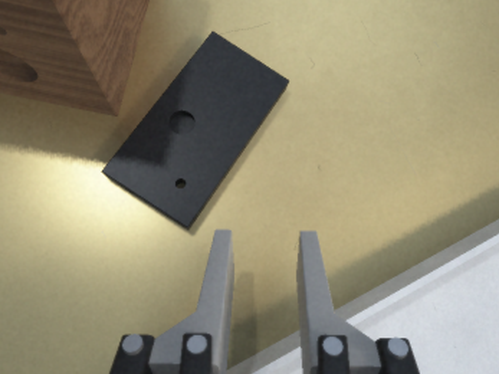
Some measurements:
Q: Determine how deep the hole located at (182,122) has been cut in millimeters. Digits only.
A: 4
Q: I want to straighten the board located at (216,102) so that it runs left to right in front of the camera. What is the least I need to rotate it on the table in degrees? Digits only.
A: 57
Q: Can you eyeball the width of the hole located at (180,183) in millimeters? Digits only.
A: 4
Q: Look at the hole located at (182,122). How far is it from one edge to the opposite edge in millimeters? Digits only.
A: 11
